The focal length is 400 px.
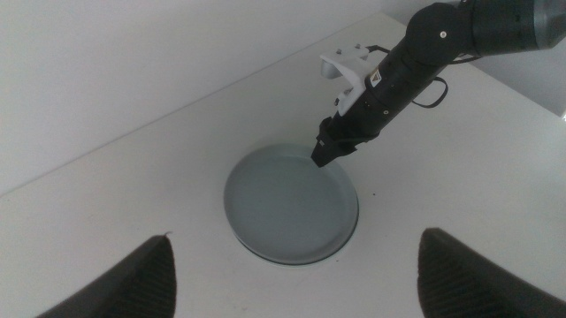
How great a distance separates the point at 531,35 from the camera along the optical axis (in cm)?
32.9

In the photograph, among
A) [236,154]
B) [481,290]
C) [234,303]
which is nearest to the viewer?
[481,290]

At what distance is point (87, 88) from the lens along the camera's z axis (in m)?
0.58

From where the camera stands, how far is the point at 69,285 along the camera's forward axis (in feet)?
1.70

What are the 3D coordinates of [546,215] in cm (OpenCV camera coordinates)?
(37.5, 8.0, 57.2)

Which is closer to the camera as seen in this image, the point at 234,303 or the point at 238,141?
the point at 234,303

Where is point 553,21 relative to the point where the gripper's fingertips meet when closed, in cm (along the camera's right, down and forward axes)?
(21.1, -14.1, 19.9)

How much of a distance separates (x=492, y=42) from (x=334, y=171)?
1.028 ft

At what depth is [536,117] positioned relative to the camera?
69.0 centimetres

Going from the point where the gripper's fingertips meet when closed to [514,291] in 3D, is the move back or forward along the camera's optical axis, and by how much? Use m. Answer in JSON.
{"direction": "back", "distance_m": 0.038}

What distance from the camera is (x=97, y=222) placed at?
57.7 centimetres

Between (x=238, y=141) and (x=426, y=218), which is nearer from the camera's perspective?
(x=426, y=218)

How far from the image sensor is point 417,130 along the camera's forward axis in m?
0.68

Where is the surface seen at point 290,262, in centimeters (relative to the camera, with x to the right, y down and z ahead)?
(1.0, 13.6, 52.4)

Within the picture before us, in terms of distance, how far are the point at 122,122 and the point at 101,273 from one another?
0.811 feet

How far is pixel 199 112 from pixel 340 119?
1.040ft

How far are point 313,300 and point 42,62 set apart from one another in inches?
18.16

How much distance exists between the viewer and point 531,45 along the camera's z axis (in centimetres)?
33.7

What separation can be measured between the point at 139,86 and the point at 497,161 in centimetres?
57.6

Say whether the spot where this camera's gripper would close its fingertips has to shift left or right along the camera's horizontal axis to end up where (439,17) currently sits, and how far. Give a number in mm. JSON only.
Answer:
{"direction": "right", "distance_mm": 138}

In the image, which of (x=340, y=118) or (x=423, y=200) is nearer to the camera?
(x=340, y=118)

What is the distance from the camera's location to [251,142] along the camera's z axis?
679 millimetres

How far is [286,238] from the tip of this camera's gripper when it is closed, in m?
0.44

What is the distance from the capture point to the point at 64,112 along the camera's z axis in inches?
22.84

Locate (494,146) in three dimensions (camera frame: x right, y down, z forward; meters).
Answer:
(0.343, -0.021, 0.651)

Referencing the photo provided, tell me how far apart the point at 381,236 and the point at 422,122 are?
0.778 ft

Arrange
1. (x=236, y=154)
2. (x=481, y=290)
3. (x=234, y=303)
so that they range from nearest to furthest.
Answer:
(x=481, y=290)
(x=234, y=303)
(x=236, y=154)
